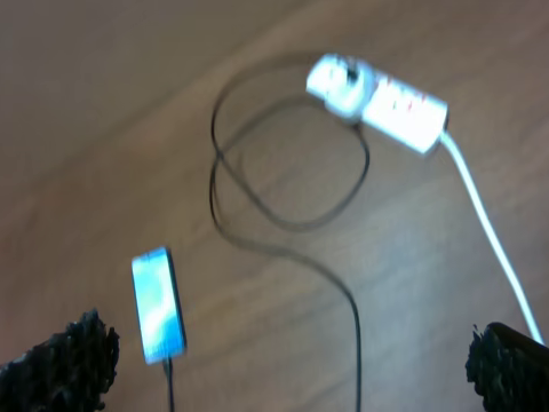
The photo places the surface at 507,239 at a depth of 16.2 inches.
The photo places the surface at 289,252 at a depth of 20.6 inches.
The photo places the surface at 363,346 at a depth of 17.9 inches.
